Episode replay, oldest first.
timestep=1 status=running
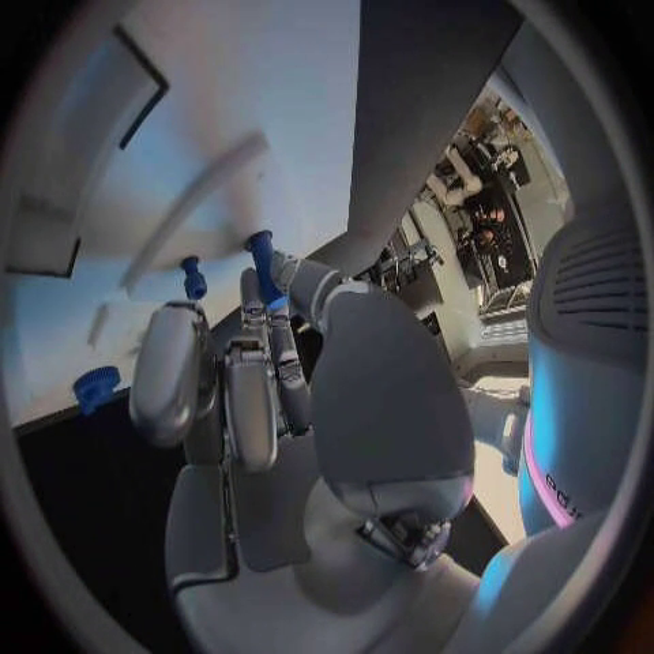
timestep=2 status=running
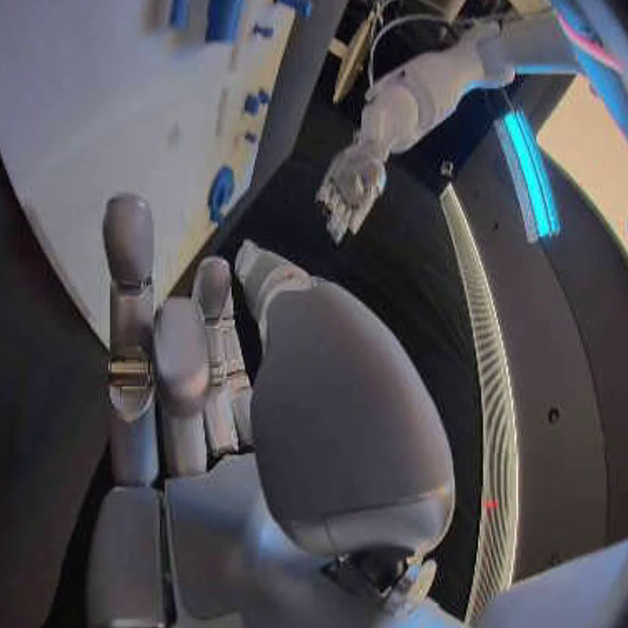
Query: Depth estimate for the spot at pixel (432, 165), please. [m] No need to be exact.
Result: 2.67 meters
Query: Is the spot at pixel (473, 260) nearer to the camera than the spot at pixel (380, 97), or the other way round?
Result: The spot at pixel (380, 97)
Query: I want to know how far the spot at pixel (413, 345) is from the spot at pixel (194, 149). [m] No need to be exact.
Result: 1.31 meters
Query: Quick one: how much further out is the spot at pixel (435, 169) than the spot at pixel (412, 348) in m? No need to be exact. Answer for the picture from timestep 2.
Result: 1.45 meters
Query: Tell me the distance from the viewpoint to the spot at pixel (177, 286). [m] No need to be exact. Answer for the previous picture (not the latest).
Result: 0.11 meters
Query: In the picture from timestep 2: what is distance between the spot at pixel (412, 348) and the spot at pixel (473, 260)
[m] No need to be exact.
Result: 1.60 meters
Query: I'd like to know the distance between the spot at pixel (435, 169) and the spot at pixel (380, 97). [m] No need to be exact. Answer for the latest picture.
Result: 3.13 meters
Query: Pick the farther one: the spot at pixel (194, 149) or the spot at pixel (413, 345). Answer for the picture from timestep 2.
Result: The spot at pixel (413, 345)
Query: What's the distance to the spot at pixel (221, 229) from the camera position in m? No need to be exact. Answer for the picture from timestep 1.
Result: 0.09 meters
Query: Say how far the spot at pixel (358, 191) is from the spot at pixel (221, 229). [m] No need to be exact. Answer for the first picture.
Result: 0.12 meters
